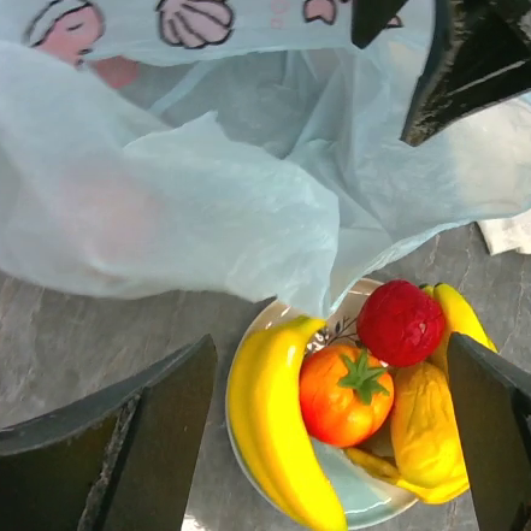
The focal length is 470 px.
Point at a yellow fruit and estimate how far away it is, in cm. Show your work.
Location: (265, 417)
Opposite edges: (272, 327), (293, 519)
Size in the image = √((293 − 272)² + (519 − 327)²) = 193 px
Physical size ≈ 13.6 cm
Distance from the camera = focal length × physical size / size in the image = 470 × 13.6 / 193 = 33.1 cm
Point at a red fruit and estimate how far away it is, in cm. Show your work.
Location: (402, 322)
Opposite edges: (366, 300), (433, 349)
Size in the image = √((433 − 366)² + (349 − 300)²) = 83 px
Physical size ≈ 6.4 cm
Distance from the camera = focal length × physical size / size in the image = 470 × 6.4 / 83 = 36.2 cm
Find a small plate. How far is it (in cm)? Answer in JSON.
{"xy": [370, 501], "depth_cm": 39.1}
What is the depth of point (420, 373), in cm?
37.3
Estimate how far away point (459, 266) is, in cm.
47.2
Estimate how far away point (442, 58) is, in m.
0.204
